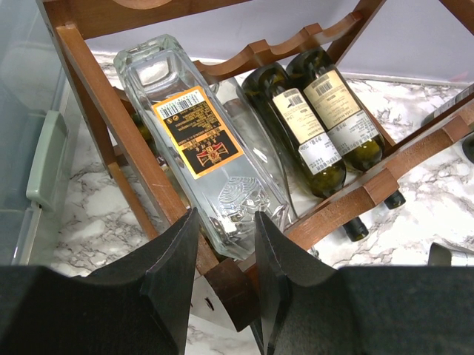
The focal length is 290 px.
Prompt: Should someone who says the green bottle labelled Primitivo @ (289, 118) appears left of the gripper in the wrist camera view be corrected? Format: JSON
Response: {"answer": "yes"}

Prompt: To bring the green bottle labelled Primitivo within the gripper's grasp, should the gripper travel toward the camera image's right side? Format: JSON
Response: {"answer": "yes"}

